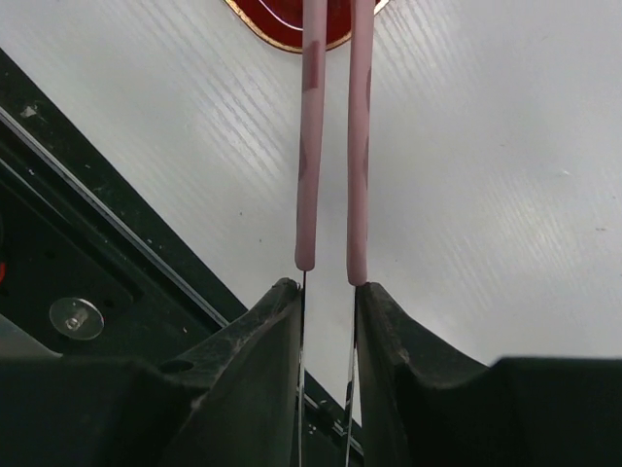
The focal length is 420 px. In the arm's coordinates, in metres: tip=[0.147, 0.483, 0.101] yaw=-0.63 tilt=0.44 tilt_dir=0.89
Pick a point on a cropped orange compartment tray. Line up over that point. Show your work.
Cropped orange compartment tray: pixel (277, 24)
Going straight down, the gripper lands at: (328, 202)
Offset right in the image ≈ -0.021 m
Offset up in the image ≈ 0.083 m
Image right, in the arm's axes = (cos(yaw), sin(yaw)) = (cos(-0.63), sin(-0.63)) = (0.808, -0.589)
Image up, in the arm's axes = (-sin(yaw), cos(yaw)) = (0.589, 0.808)
Move = offset right × image right + offset up × image up = -0.021 × (0.808, -0.589) + 0.083 × (0.589, 0.808) = (0.032, 0.079) m
Target = tip + move = (0.147, 0.483) + (0.032, 0.079) = (0.179, 0.562) m
Length of the move = √(0.032² + 0.079²) = 0.085 m
Lined up before moving (within 0.02 m)? 0.085 ≥ 0.02, so no
